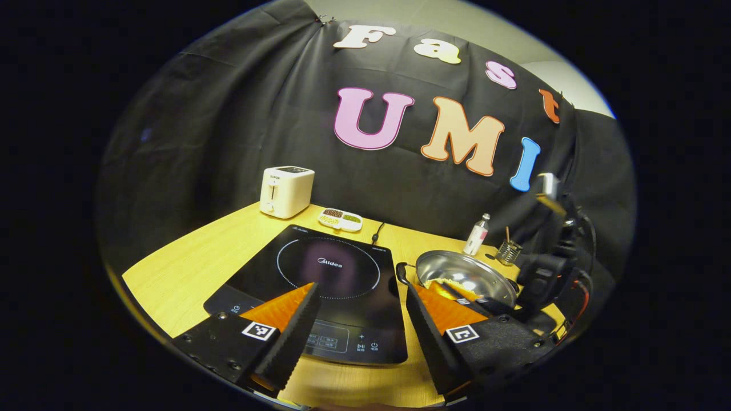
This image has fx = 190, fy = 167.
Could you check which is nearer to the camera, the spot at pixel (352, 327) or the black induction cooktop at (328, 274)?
the spot at pixel (352, 327)
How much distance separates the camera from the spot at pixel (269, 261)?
27.7 cm
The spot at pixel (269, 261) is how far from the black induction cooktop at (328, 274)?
10.8 cm
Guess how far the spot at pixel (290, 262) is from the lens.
29.1 cm
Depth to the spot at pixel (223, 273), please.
23.6 cm
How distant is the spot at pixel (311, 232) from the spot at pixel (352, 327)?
29.7 cm
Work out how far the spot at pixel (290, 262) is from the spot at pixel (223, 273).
14.0 cm
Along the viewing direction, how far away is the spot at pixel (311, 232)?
43.6 cm
